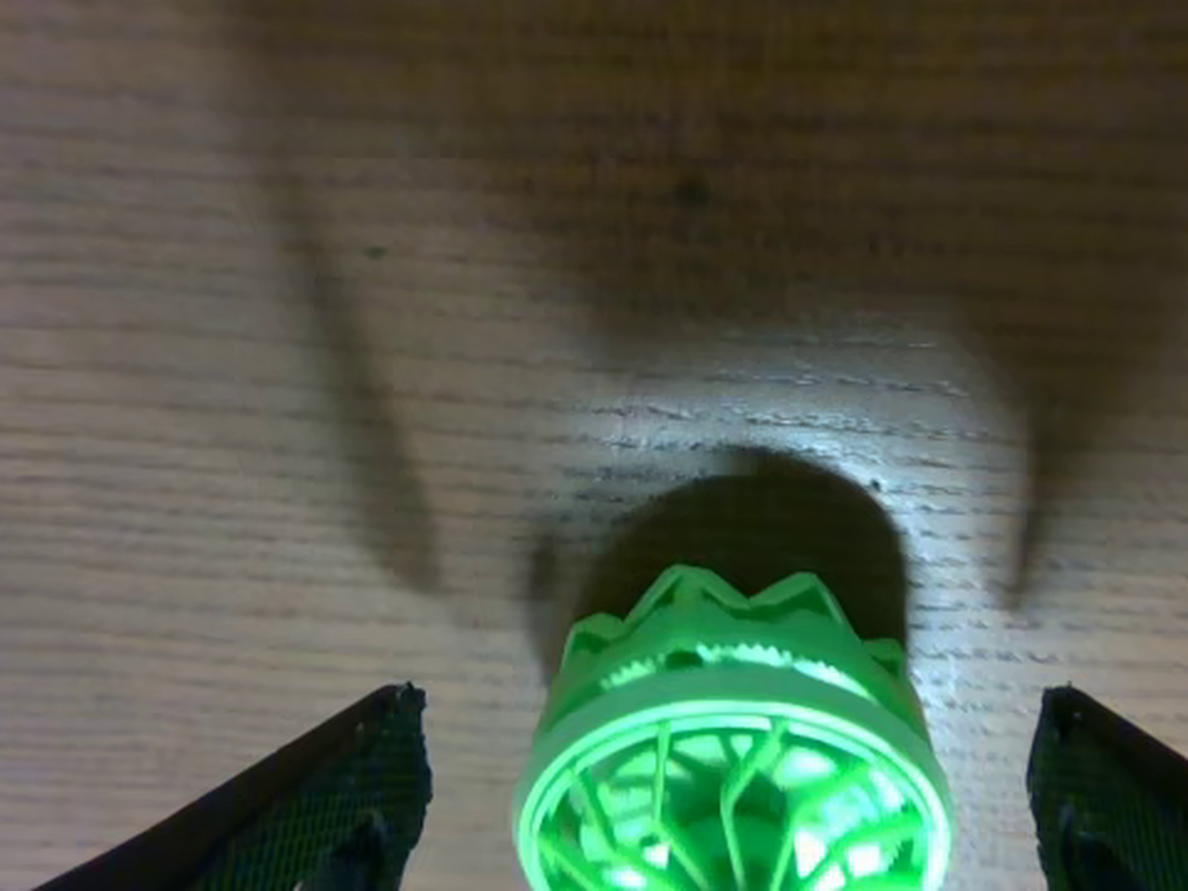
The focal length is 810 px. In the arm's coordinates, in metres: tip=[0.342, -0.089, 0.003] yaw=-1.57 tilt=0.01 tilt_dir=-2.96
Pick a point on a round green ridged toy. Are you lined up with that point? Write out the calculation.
Round green ridged toy: pixel (736, 770)
Where the gripper would land: (708, 731)
Offset right in the picture ≈ 0.003 m
Offset up in the picture ≈ 0.004 m
Picture right, in the arm's axes = (cos(yaw), sin(yaw)) = (cos(-1.57), sin(-1.57)) = (0.001, -1.000)
Picture up, in the arm's axes = (-sin(yaw), cos(yaw)) = (1.000, 0.001)
Move = offset right * picture right + offset up * picture up = 0.003 * (0.001, -1.000) + 0.004 * (1.000, 0.001) = (0.004, -0.003) m
Goal = tip + move = (0.342, -0.089) + (0.004, -0.003) = (0.346, -0.092) m
Distance to move = sqrt(0.004^2 + (-0.003)^2) = 0.005 m
Lined up (within 0.02 m)? 0.005 < 0.02, so yes
